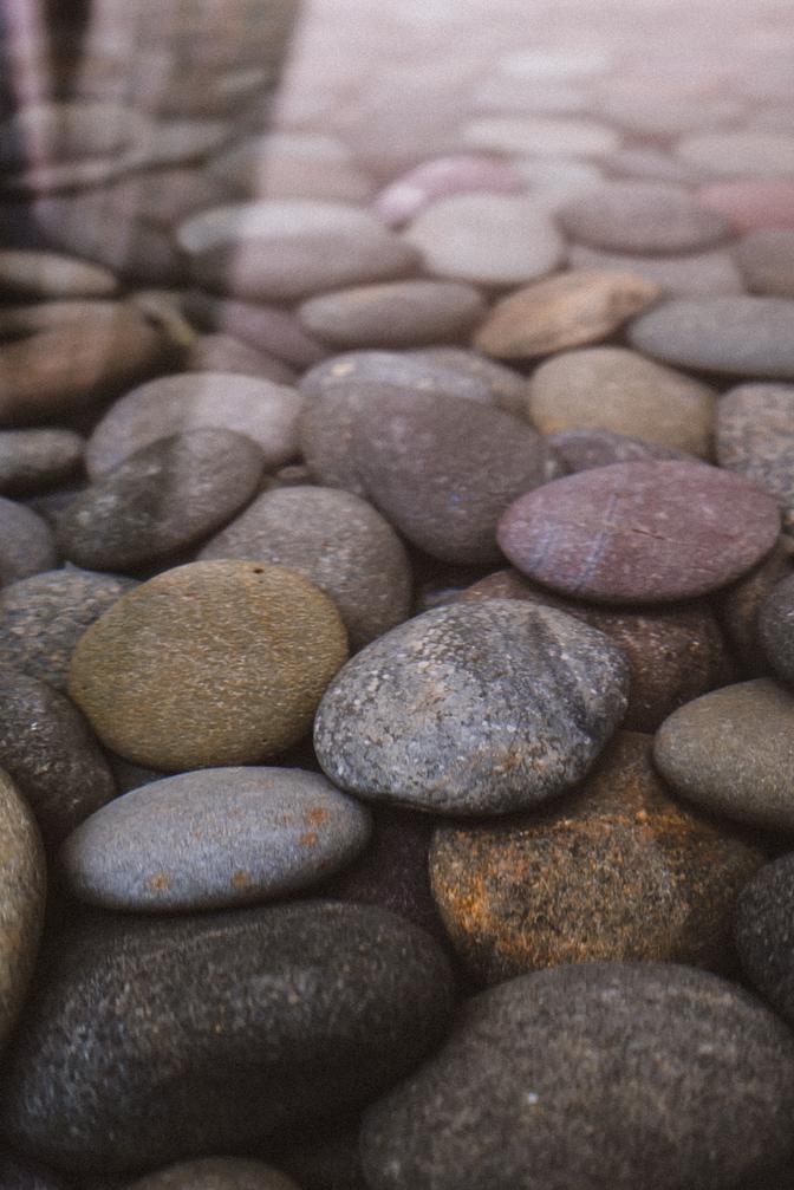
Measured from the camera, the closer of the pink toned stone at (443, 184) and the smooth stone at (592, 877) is the smooth stone.
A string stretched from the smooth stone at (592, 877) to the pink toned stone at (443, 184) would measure 35.8 centimetres.
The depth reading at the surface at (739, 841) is 29.2 centimetres.
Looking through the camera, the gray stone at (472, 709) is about 29.3 centimetres away.
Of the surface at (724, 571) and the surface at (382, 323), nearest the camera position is the surface at (724, 571).
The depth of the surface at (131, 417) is 41.6 centimetres.
